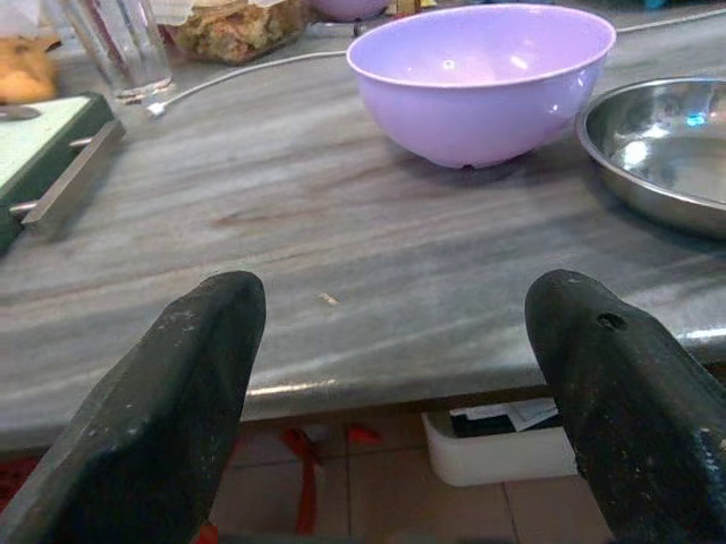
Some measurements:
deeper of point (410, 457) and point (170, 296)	Point (410, 457).
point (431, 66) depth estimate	30.1 centimetres.
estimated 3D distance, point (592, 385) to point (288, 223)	19.7 centimetres.
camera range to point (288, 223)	24.9 centimetres.
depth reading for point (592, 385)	7.4 centimetres.
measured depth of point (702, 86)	24.1 centimetres.
